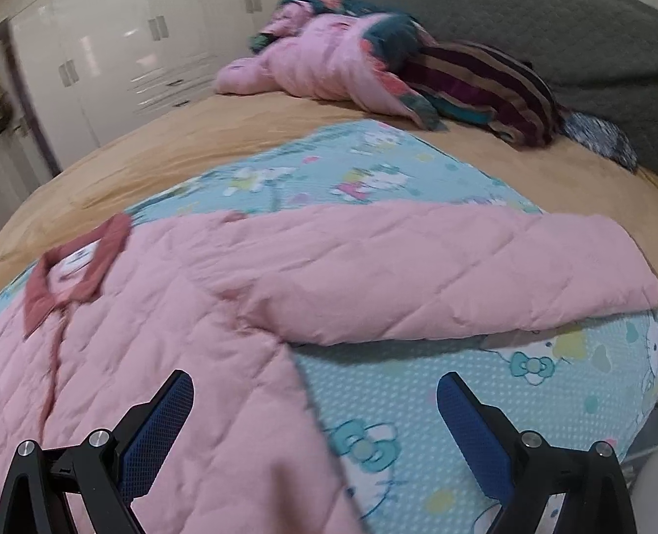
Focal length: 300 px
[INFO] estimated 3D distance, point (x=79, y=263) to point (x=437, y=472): 498 millimeters
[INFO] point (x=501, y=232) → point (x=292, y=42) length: 1048 millimeters
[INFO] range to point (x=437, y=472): 139 millimeters
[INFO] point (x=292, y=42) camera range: 875 millimeters
